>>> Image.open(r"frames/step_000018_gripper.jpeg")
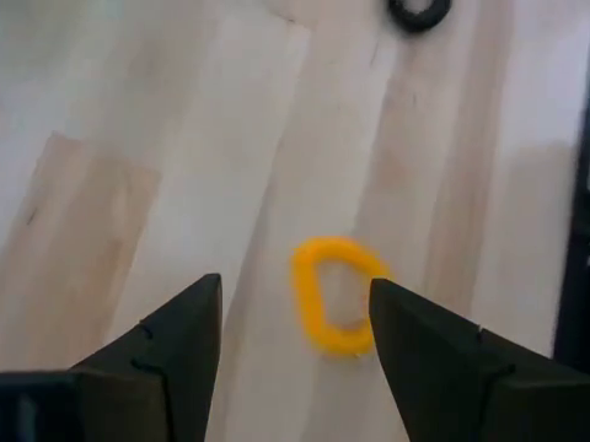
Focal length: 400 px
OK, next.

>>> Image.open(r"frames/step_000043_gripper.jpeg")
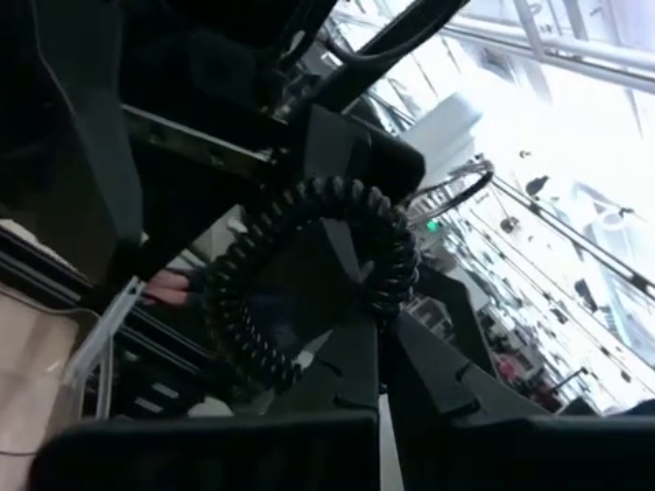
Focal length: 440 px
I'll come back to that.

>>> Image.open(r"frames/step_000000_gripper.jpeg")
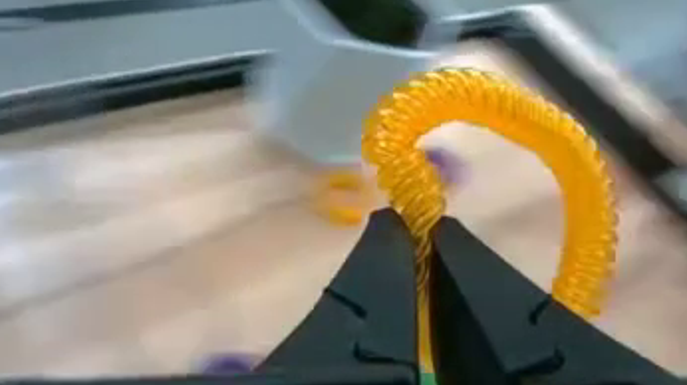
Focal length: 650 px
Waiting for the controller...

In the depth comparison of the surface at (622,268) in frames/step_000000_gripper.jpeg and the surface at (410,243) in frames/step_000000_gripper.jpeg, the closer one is the surface at (410,243) in frames/step_000000_gripper.jpeg.
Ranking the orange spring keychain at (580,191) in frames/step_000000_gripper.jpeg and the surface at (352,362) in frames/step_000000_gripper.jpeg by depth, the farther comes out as the orange spring keychain at (580,191) in frames/step_000000_gripper.jpeg.
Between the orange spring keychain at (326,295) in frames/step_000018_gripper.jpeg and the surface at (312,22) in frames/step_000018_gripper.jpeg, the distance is 5.1 inches.
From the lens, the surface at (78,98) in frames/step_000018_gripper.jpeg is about 5.8 inches away.
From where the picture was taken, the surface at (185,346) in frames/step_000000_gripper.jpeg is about 16.4 inches away.
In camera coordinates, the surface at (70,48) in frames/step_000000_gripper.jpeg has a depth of 67.6 inches.
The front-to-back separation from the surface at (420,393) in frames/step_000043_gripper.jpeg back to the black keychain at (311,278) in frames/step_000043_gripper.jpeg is 1.7 inches.
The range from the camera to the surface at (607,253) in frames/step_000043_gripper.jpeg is 178.8 inches.
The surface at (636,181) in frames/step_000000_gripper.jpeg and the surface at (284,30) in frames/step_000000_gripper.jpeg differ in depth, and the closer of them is the surface at (284,30) in frames/step_000000_gripper.jpeg.
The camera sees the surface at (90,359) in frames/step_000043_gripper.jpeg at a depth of 21.1 inches.
